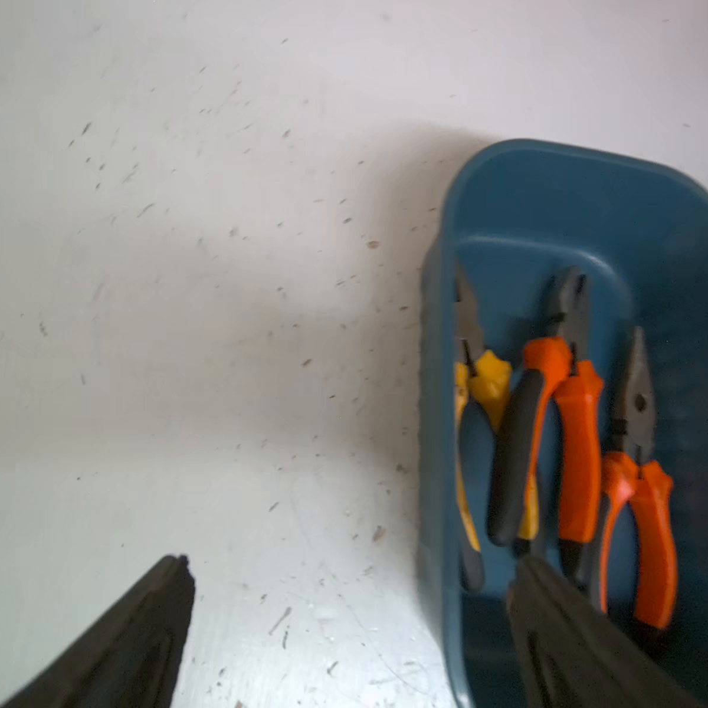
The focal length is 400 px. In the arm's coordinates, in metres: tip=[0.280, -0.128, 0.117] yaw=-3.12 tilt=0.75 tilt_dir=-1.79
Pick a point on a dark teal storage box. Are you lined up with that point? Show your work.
Dark teal storage box: pixel (546, 207)
Where the gripper would land if lowered vertically: (307, 516)
Offset right in the image ≈ 0.127 m
Offset up in the image ≈ 0.153 m
Image right, in the arm's axes = (cos(yaw), sin(yaw)) = (cos(-3.12), sin(-3.12)) = (-1.000, -0.022)
Image up, in the arm's axes = (-sin(yaw), cos(yaw)) = (0.022, -1.000)
Move = offset right * image right + offset up * image up = 0.127 * (-1.000, -0.022) + 0.153 * (0.022, -1.000) = (-0.124, -0.156) m
Target = tip + move = (0.280, -0.128) + (-0.124, -0.156) = (0.156, -0.284) m
Distance to move = sqrt((-0.124)^2 + (-0.156)^2) = 0.199 m
Lined up (within 0.02 m)? 0.199 >= 0.02, so no
